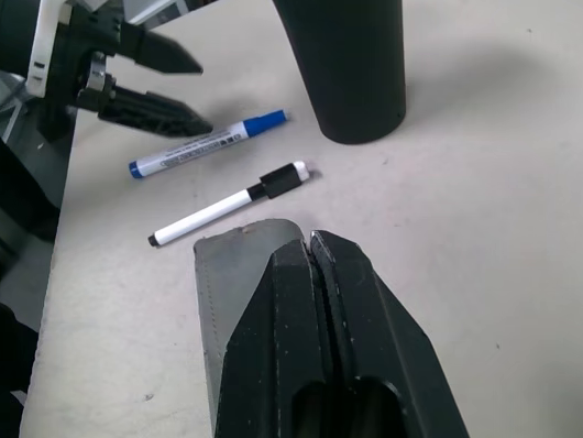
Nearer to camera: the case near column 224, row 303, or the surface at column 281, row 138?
the case near column 224, row 303
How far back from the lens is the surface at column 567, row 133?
about 24.8 centimetres
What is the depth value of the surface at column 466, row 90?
about 30.1 centimetres
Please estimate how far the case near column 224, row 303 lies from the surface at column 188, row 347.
about 4.8 centimetres
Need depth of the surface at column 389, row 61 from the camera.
about 26.1 centimetres
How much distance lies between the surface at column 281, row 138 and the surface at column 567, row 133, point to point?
about 17.8 centimetres
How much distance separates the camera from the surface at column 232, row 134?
about 33.4 centimetres
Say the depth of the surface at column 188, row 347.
about 22.1 centimetres
